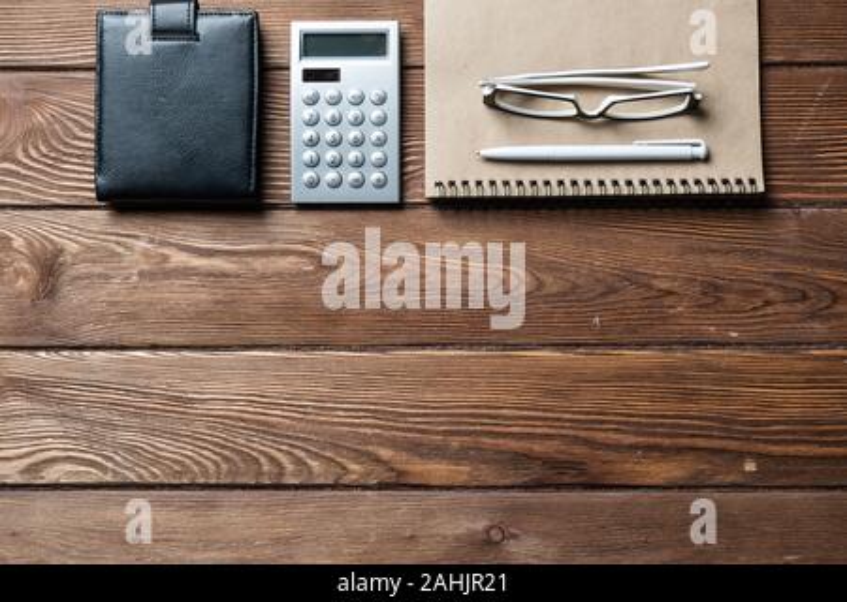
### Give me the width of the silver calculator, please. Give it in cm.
7 cm

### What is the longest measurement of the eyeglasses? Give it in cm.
14 cm

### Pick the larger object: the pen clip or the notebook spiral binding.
the notebook spiral binding

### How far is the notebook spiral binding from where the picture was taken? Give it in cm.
90 cm

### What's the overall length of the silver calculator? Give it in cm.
11 cm

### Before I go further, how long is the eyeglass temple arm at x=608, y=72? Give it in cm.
14 cm

